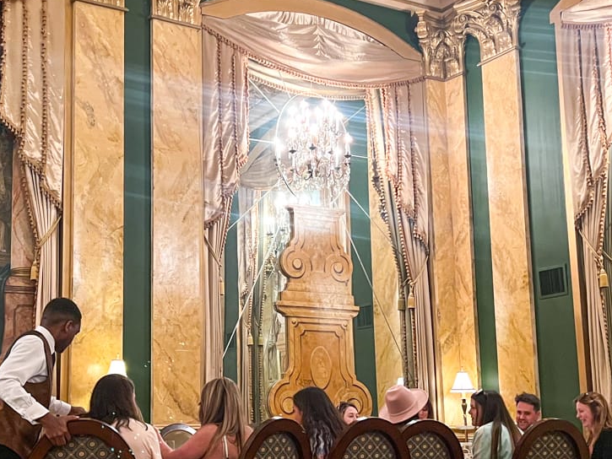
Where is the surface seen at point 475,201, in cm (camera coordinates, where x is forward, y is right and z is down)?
(964, 164, -27)

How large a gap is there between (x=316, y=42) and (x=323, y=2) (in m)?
0.47

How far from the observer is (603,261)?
8738 millimetres

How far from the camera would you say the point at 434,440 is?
4939 mm

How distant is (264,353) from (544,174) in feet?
9.98

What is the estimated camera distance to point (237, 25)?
29.4 feet

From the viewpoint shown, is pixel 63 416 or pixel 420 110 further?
pixel 420 110

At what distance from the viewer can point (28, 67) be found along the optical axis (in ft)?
25.2

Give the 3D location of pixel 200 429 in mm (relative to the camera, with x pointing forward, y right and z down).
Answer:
(4602, -509, 963)

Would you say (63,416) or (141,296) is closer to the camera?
(63,416)

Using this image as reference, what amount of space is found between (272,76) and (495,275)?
283 centimetres

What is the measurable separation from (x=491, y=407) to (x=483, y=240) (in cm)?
402

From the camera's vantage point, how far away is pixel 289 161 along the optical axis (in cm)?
875

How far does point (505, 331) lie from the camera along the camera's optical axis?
30.1 feet

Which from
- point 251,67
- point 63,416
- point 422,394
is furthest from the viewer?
point 251,67

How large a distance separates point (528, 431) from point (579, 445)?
0.35m

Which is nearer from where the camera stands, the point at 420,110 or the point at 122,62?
the point at 122,62

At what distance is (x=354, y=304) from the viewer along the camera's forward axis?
941 centimetres

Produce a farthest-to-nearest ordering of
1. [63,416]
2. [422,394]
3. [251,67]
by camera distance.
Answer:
[251,67], [422,394], [63,416]

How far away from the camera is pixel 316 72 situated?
9452 mm

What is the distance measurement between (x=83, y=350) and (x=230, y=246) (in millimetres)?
1840

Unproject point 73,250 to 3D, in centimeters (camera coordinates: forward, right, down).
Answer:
(752, -184, 16)

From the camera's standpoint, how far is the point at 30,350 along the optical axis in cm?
386
